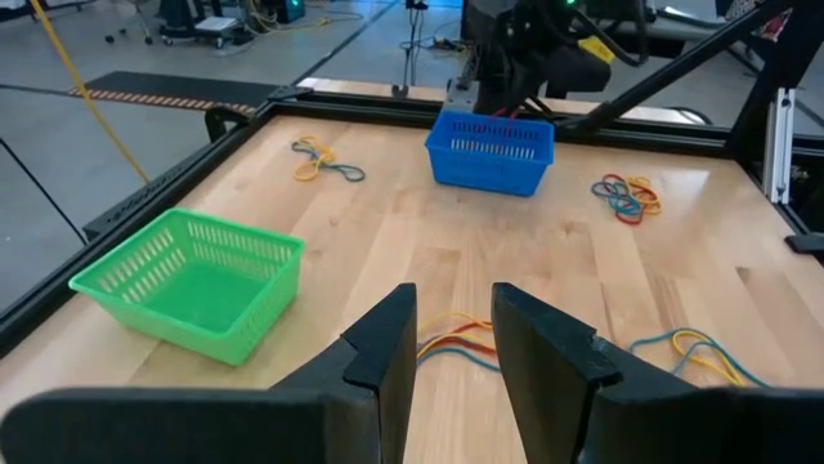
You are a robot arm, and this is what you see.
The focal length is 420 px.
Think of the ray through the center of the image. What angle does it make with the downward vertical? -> 51 deg.
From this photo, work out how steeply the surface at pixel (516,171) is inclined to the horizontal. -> 81 deg.
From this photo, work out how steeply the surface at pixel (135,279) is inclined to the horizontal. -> 79 deg.
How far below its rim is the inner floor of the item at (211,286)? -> 0.056 meters.
